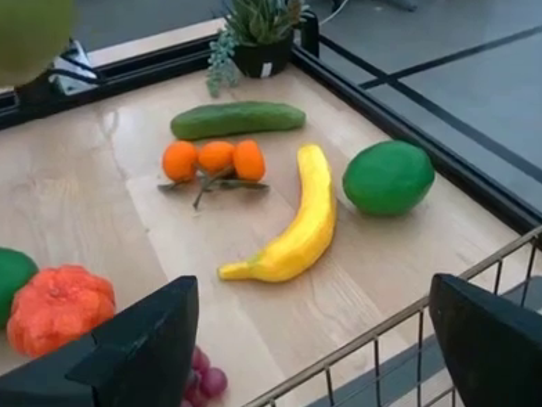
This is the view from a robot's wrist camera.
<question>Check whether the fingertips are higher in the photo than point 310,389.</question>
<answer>Yes.</answer>
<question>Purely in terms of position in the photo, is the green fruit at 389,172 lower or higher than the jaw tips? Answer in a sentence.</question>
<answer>In the photo, the green fruit at 389,172 appears higher than the jaw tips.</answer>
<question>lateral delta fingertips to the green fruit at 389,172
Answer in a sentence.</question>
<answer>Lining my fingers up with the green fruit at 389,172 takes a sideways move of 94 mm to the right.</answer>
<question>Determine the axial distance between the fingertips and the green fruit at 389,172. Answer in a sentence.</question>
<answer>In the pointing direction, the distance still to close between the jaws and the green fruit at 389,172 is 287 mm.</answer>
